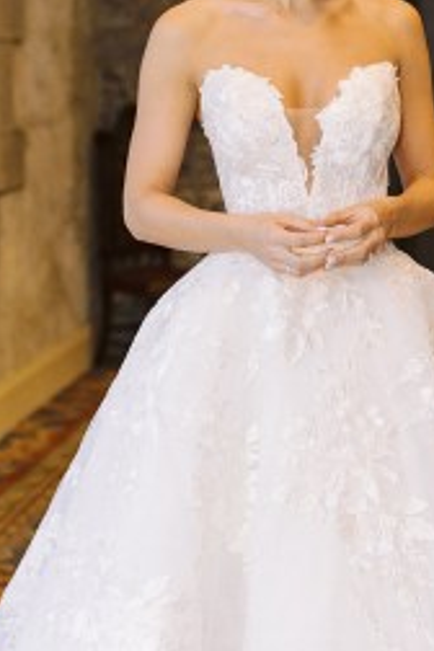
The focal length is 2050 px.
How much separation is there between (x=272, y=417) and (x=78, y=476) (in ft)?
1.17

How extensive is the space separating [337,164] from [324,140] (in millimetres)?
45

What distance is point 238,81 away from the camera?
3199 mm

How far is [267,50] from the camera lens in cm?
324

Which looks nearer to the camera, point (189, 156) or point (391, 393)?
point (391, 393)

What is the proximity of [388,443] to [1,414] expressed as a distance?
15.8 ft

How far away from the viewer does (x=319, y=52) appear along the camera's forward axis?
3252 mm

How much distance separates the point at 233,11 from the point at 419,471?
798mm

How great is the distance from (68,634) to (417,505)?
0.56 m

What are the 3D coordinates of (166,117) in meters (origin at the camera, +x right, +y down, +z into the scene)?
(-0.08, -0.33, 3.26)

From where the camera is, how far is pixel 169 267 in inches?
355

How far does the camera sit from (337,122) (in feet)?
10.5

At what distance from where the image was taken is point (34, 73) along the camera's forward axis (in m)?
8.29

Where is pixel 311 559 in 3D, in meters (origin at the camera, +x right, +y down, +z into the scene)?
(0.14, 0.34, 2.98)

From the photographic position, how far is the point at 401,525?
9.91 feet

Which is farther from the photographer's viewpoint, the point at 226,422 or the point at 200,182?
the point at 200,182

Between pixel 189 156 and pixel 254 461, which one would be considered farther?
pixel 189 156

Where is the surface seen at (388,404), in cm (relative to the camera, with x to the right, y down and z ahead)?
(26, 12, 309)

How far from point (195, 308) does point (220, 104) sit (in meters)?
0.32

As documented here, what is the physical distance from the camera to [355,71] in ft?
10.6

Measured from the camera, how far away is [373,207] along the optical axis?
314 cm
